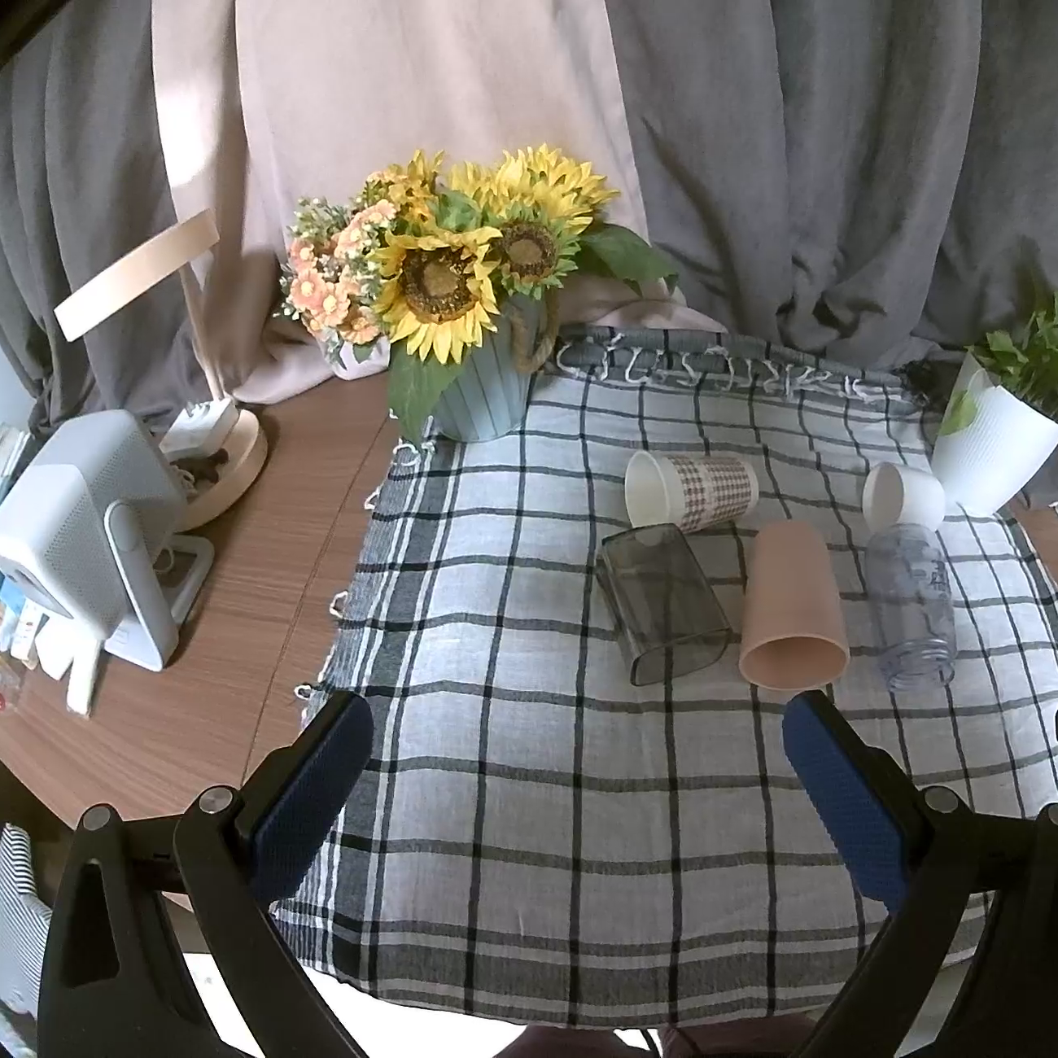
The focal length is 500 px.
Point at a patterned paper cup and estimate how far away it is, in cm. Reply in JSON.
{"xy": [689, 491], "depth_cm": 35.7}
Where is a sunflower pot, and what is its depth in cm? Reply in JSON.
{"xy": [477, 383], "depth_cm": 41.3}
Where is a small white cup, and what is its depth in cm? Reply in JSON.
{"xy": [903, 494], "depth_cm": 35.9}
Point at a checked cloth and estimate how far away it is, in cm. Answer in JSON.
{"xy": [551, 783], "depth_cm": 28.4}
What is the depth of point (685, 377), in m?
0.54
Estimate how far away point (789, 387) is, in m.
0.53
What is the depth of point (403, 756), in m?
0.29
